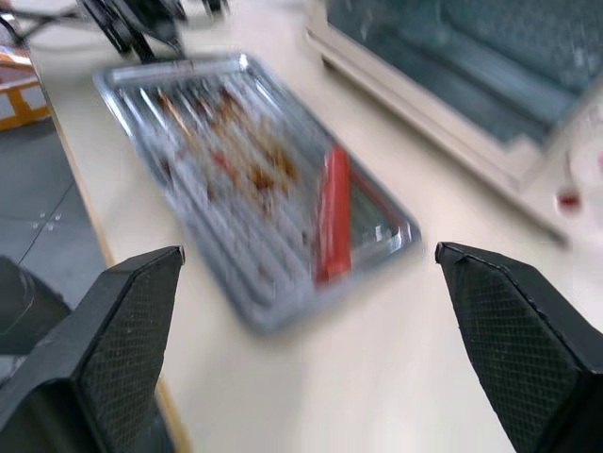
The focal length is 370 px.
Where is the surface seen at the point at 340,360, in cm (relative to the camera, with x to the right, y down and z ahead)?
(2.2, 6.8, 18.8)

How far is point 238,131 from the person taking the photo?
0.298 metres

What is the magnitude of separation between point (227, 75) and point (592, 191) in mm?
305

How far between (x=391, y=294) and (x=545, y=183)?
0.495 ft

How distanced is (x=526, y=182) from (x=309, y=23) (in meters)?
0.261

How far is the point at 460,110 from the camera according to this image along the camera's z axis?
1.006 ft

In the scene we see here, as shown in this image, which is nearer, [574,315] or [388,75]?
[574,315]

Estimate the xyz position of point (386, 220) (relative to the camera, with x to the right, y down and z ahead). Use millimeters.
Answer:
(62, -4, 259)

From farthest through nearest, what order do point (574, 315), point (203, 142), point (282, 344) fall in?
point (203, 142)
point (282, 344)
point (574, 315)

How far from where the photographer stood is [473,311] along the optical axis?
0.085 m

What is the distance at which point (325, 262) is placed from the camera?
8.66 inches

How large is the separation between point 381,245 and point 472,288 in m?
0.155

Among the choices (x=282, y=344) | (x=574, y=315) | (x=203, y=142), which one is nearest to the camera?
(x=574, y=315)

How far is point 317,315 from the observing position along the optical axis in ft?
0.661

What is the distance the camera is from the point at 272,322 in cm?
19.3

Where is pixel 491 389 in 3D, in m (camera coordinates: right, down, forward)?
(0.041, 0.034, 0.077)

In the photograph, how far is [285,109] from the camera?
332 mm

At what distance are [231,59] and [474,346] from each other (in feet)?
1.163

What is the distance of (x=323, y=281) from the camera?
0.707 ft

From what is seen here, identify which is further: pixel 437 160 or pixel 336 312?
pixel 437 160

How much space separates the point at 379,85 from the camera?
34.2 centimetres

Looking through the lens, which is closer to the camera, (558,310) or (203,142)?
(558,310)

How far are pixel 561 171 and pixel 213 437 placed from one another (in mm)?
271
